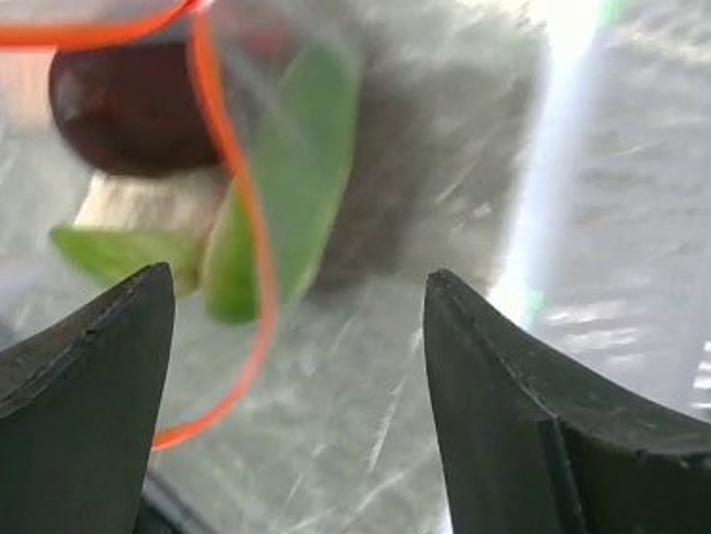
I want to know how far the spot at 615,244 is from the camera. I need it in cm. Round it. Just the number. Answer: 24
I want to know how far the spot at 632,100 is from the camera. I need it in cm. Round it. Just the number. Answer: 21
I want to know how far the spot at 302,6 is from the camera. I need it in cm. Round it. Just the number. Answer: 38
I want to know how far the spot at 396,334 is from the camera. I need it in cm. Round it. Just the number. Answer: 37
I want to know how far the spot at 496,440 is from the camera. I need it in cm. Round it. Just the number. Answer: 9
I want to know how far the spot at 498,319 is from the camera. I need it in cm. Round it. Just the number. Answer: 12
